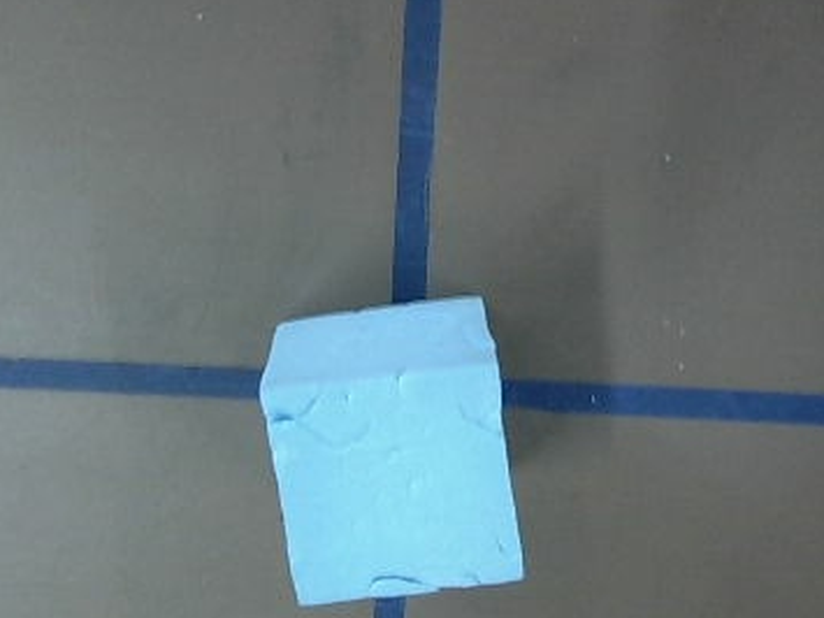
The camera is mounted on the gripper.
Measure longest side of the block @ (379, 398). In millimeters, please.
approximately 81 mm

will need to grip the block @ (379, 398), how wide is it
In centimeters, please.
approximately 5.7 cm

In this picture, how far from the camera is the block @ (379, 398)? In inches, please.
approximately 10.5 in

